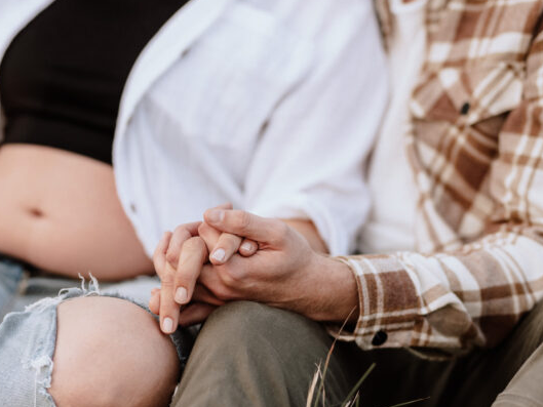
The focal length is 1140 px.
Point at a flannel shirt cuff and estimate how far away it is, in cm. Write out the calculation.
Location: (384, 303)
Edge pixels: (375, 255), (392, 347)
Size in the image = sqrt((392 - 375)^2 + (347 - 255)^2) = 94 px
Physical size: about 10.5 cm
Distance from the camera = focal length * physical size / size in the image = 1140 * 10.5 / 94 = 127.3 cm
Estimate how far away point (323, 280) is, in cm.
126.7
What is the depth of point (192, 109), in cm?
157.3
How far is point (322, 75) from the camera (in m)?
1.520
